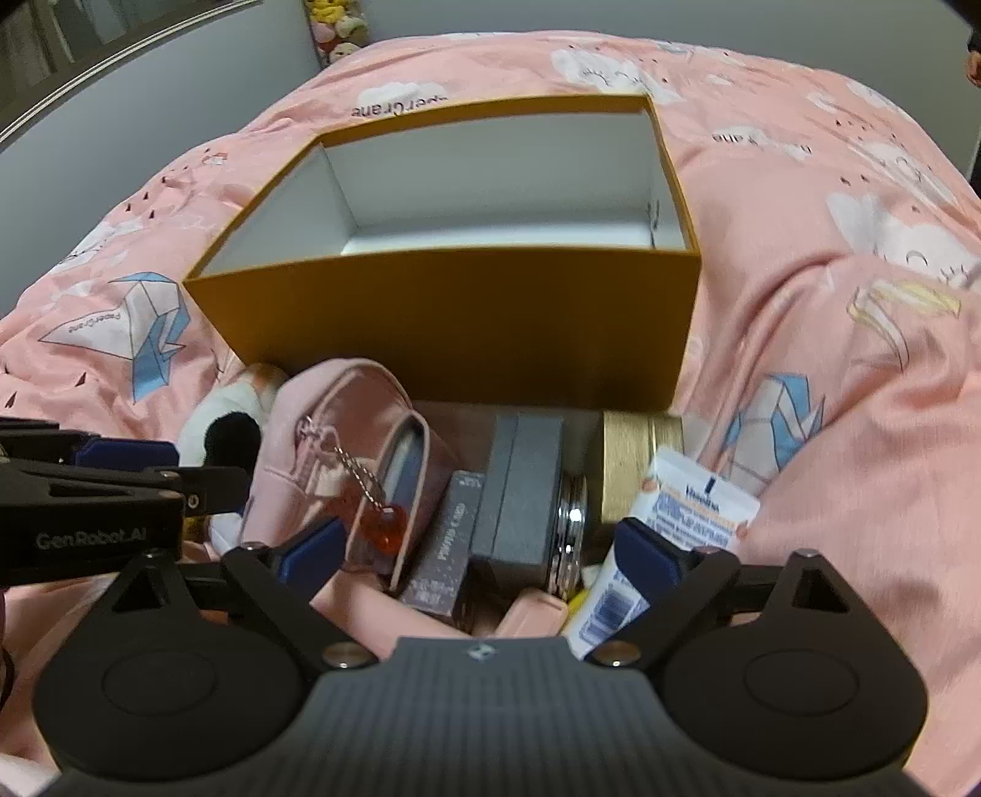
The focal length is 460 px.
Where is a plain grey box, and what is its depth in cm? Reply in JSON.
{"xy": [515, 518], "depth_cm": 18.5}
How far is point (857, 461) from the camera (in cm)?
12.7
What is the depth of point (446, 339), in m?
0.231
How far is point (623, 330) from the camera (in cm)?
19.8
